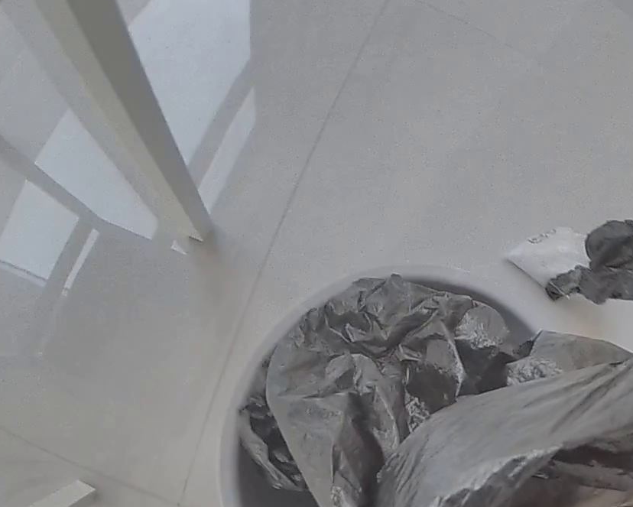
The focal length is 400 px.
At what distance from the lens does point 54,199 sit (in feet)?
1.519

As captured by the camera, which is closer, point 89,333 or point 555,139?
point 89,333

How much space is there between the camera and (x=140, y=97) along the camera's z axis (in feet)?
0.774

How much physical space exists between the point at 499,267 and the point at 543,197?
14.0cm

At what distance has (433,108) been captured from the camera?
546 mm

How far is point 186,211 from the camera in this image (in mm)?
383

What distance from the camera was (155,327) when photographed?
43.1cm

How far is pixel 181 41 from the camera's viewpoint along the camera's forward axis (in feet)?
1.775

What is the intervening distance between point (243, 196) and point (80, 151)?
8.94 inches

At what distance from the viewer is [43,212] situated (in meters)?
0.458

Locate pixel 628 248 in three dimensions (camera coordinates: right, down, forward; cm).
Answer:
(33.3, -2.1, 35.5)

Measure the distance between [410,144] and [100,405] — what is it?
49.9cm

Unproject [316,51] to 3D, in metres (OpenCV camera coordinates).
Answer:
(-0.004, -0.289, 0.555)

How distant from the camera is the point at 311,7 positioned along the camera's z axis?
1.902 ft

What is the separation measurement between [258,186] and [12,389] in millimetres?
385

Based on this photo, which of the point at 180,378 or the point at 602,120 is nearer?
the point at 180,378

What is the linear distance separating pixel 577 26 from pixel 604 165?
0.327 m

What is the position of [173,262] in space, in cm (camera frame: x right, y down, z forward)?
(-16.5, 0.7, 45.3)

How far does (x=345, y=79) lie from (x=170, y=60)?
241 millimetres

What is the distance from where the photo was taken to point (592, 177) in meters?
0.550
